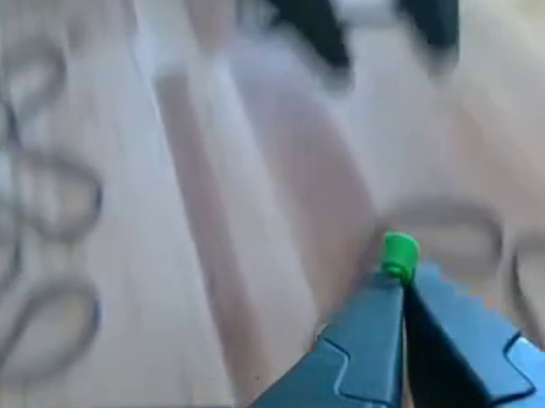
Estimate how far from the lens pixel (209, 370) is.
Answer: approx. 0.238 metres
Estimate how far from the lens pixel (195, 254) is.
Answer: approx. 0.271 metres
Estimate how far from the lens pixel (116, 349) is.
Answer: approx. 0.248 metres
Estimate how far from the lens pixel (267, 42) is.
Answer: approx. 0.350 metres
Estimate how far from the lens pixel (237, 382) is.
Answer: approx. 0.234 metres
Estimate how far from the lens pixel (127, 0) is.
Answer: approx. 0.387 metres
